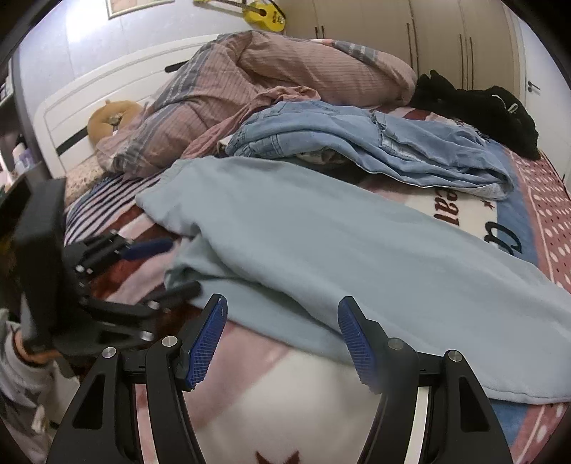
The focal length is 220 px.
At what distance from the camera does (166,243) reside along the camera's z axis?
0.688ft

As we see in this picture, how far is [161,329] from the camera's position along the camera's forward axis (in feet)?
0.551

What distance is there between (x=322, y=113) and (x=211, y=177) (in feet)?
0.674

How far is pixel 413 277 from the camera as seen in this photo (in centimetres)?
16.1

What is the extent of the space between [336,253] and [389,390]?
14.9 cm

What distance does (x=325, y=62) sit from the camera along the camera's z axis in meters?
0.512

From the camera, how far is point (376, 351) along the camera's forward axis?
70 millimetres

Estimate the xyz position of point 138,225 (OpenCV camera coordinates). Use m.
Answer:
(-0.241, -0.030, 0.316)

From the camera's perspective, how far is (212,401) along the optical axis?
4.73 inches

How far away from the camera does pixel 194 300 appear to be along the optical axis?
18.2 cm

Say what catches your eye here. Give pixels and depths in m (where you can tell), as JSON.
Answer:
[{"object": "pants", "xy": [339, 243], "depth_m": 0.202}, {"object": "white headboard", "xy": [89, 104]}, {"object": "bunched pink striped duvet", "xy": [250, 82]}]

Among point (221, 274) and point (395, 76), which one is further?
point (395, 76)

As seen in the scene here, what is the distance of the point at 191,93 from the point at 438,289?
659mm

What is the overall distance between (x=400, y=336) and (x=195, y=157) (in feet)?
1.627

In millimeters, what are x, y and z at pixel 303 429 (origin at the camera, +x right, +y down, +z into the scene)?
(14, 116, 100)

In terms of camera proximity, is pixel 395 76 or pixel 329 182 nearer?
pixel 329 182

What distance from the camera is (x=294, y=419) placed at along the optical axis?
0.106 meters

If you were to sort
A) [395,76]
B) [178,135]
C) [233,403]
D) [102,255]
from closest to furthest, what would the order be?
[233,403]
[102,255]
[178,135]
[395,76]
